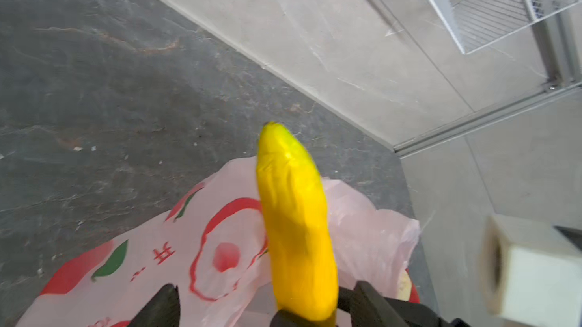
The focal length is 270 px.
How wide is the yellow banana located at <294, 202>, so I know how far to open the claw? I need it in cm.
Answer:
Maybe 2.8 centimetres.
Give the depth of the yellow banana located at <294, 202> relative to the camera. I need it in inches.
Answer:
Close to 4.3 inches.
